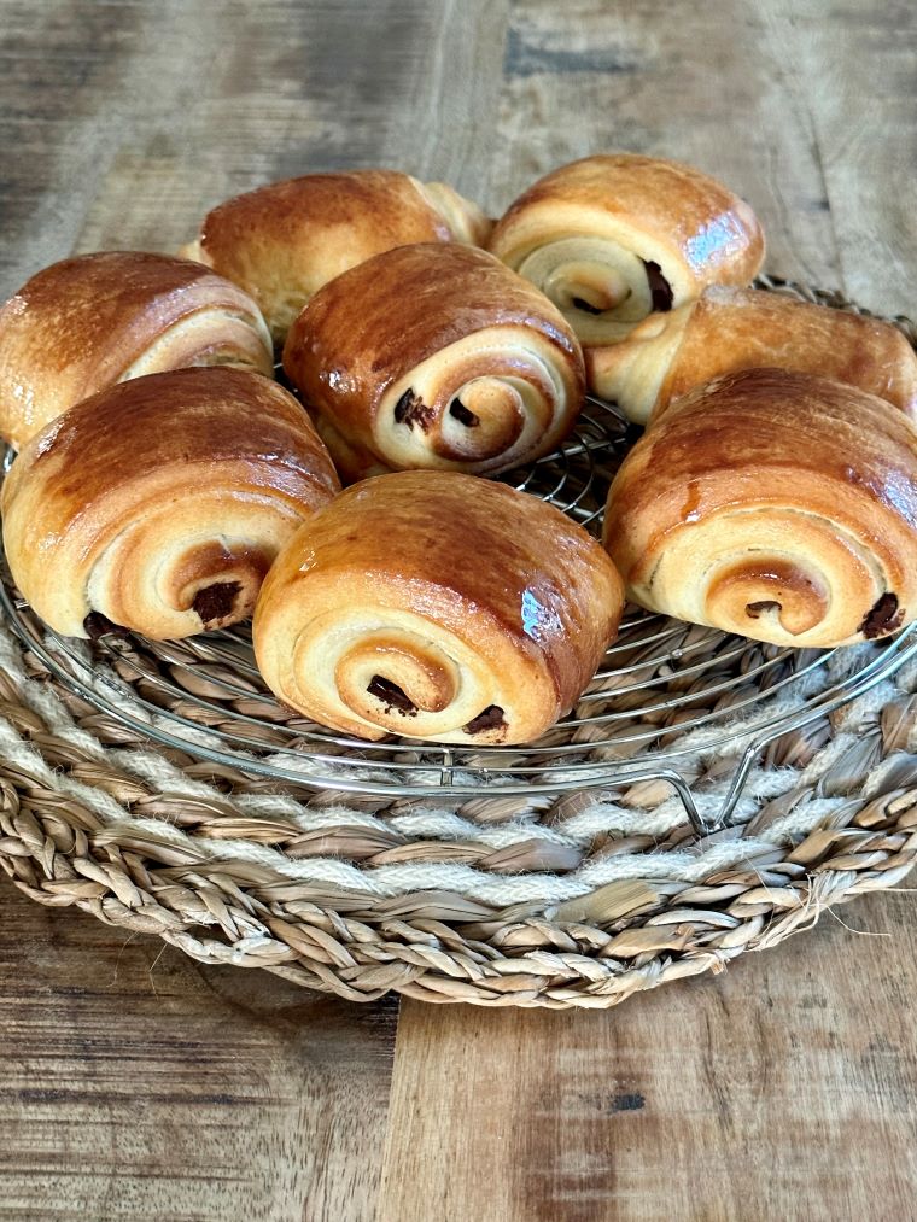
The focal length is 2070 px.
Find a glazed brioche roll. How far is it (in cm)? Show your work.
Pixel: (437, 612)
Edge pixels: (253, 626), (620, 603)
Apparent size = sqrt((620 - 253)^2 + (626 - 603)^2) = 368 px
True size ≈ 9.0 cm
Depth = focal length * true size / apparent size = 2070 * 9.0 / 368 = 50.6 cm
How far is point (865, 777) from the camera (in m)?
0.549
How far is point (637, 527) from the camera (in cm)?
54.5
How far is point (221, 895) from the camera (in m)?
0.507
